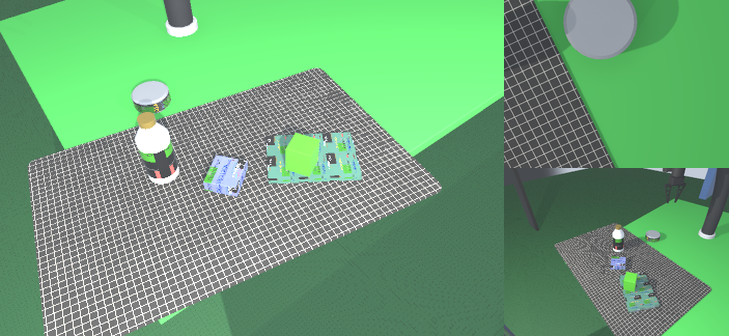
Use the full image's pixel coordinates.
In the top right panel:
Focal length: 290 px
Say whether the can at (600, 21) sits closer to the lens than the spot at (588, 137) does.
yes

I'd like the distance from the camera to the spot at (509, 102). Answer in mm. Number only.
365

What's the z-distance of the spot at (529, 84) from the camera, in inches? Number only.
14.3

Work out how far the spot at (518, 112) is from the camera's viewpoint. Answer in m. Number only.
0.367

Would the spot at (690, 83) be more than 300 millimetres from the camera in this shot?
yes

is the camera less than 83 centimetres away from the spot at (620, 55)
yes

